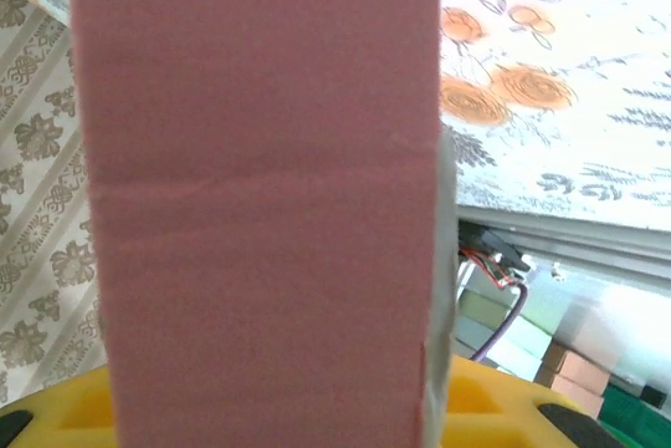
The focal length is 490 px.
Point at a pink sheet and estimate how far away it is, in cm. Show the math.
Location: (255, 25)
Opposite edges: (88, 165), (434, 165)
Apparent size = 434 − 88 = 346 px
Actual size ≈ 3.6 cm
Distance = focal length × actual size / apparent size = 490 × 3.6 / 346 = 5.1 cm
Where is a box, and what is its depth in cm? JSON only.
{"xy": [567, 364], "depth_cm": 79.6}
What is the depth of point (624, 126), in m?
0.17
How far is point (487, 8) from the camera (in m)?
0.15
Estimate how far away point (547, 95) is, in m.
0.18
